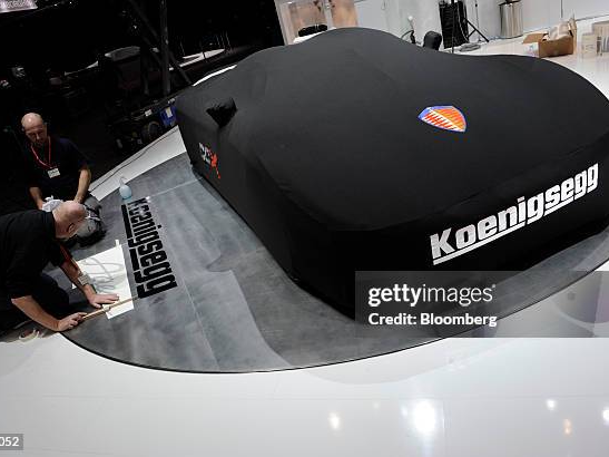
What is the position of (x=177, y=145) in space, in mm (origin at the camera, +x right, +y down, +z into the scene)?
(-1410, -921, 5310)

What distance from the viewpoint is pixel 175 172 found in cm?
449

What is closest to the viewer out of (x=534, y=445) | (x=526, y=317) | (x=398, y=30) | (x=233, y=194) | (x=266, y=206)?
(x=534, y=445)

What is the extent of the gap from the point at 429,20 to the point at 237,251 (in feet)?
16.2

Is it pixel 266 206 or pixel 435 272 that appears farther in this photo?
pixel 266 206

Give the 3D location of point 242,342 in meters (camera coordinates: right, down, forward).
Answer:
(-0.28, 0.51, 2.16)

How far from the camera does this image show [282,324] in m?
2.20

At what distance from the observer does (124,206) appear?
4.02 m

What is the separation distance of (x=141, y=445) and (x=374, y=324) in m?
1.03

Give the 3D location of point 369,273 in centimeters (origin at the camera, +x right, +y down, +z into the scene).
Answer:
(26, 18, 195)

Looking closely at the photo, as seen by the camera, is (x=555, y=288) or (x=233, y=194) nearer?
(x=555, y=288)

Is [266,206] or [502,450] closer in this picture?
[502,450]

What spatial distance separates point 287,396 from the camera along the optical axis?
1.84 m

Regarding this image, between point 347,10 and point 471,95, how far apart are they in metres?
5.35

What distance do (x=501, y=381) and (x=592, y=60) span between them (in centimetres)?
425

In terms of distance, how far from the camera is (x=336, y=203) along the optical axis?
192 cm

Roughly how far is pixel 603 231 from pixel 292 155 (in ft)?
4.94

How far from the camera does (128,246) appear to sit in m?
3.31

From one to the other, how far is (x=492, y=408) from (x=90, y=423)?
157cm

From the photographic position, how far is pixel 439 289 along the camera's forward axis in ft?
6.53

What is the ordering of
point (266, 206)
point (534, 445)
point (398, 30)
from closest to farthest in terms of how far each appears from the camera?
point (534, 445), point (266, 206), point (398, 30)

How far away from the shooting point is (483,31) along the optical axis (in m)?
6.59

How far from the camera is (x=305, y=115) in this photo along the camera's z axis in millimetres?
2348
